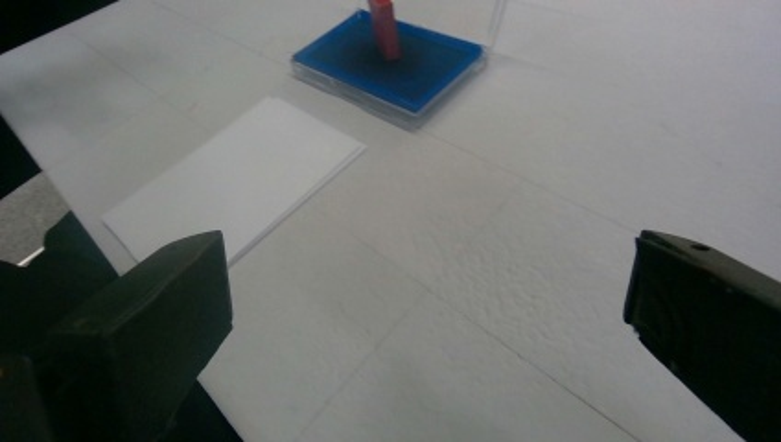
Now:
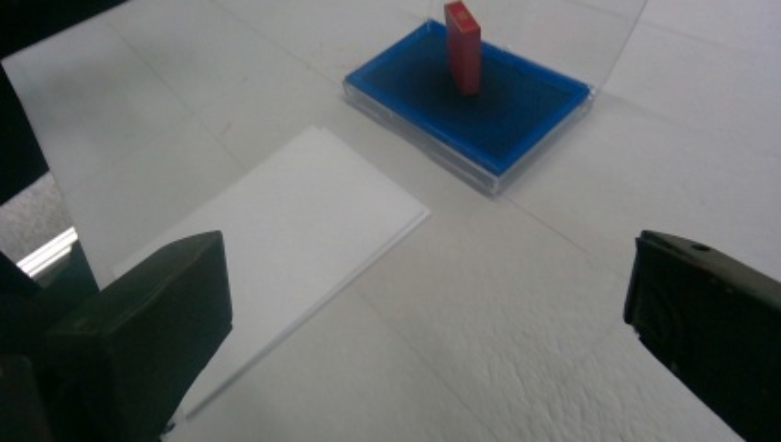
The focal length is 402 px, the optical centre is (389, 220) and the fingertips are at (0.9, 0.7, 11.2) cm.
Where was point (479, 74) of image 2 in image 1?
[398, 43]
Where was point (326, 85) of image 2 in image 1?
[278, 67]
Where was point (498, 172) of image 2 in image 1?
[415, 109]
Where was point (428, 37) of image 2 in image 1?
[358, 23]
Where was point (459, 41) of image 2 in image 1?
[377, 15]
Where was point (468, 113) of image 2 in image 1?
[392, 72]
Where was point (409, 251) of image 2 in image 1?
[351, 174]
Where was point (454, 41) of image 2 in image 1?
[375, 17]
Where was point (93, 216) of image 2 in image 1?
[76, 184]
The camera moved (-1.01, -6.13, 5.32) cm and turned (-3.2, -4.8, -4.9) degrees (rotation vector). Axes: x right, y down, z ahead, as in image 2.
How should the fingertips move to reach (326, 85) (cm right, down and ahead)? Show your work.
Match in image 1: (278, 67)
Lens distortion: small
With the camera's turn undone = (278, 67) rotated by (3.2, 4.8, 4.9) degrees = (326, 36)
Disparity in y = 36 - 85 = -49 px
Pixels from centre = 36 - 220 = -184 px
Depth = (focal length × move down - pixels from centre × move ahead) / disparity = (402 × (-6.13) - (-184) × 5.32) / (-49) = (-2464.26 - (-978.88)) / (-49) = -1485.38 / (-49) = 30.3 cm
Right of the camera = (x - centre x) × depth / focal length = (326 - 389) × 30.3 / 402 = -4.7 cm
Down from the camera = (y - centre y) × depth / focal length = (85 - 220) × 30.3 / 402 = -10.2 cm
Offset = (right, down, depth) - fingertips = (-4.7, -10.2, 30.3) - (0.9, 0.7, 11.2) = (-5.6, -10.9, 19.1) cm
Is that point where the fingertips would close? no
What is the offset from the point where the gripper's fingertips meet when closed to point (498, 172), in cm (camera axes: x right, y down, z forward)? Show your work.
Match in image 1: (415, 109)
Lens distortion: small
With the camera's turn undone = (415, 109) rotated by (3.2, 4.8, 4.9) degrees = (460, 87)
Disparity in y = 87 - 172 = -85 px
Pixels from centre = 87 - 220 = -133 px
Depth = (focal length × move down - pixels from centre × move ahead) / disparity = (402 × (-6.13) - (-133) × 5.32) / (-85) = (-2464.26 - (-707.56)) / (-85) = -1756.7 / (-85) = 20.7 cm
Right of the camera = (x - centre x) × depth / focal length = (498 - 389) × 20.7 / 402 = 5.6 cm
Down from the camera = (y - centre y) × depth / focal length = (172 - 220) × 20.7 / 402 = -2.5 cm
Offset = (right, down, depth) - fingertips = (5.6, -2.5, 20.7) - (0.9, 0.7, 11.2) = (4.7, -3.2, 9.5) cm
Is that point where the fingertips would close? no
